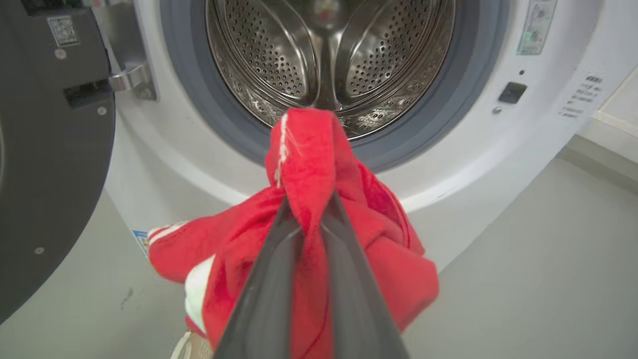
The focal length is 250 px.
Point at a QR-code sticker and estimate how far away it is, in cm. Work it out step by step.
Pixel: (64, 31)
Edge pixels: (58, 16), (69, 45)
Span in the image = sqrt((69 - 58)^2 + (45 - 16)^2) = 31 px
Real span ≈ 2.2 cm
Depth = focal length * real span / span in the image = 250 * 2.2 / 31 = 17.7 cm
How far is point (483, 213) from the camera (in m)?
0.375
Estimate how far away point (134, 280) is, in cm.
50.7
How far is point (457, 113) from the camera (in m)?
0.287
